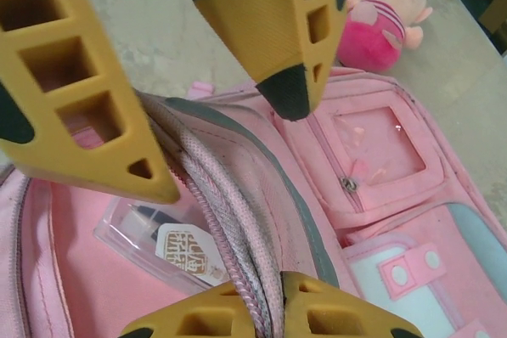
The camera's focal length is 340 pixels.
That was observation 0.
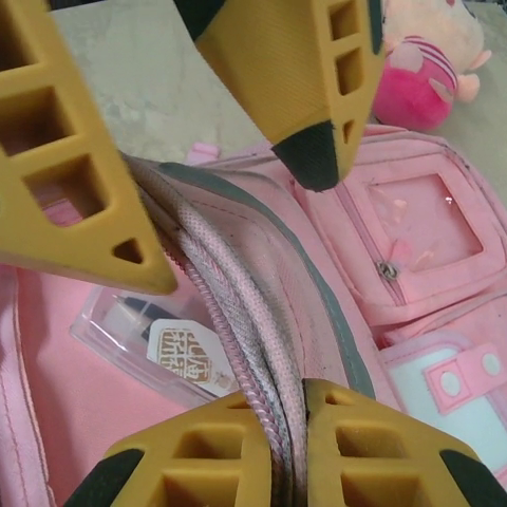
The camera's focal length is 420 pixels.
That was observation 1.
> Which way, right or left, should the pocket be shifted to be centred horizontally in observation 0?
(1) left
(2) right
(1)
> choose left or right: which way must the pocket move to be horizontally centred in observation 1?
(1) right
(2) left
(2)
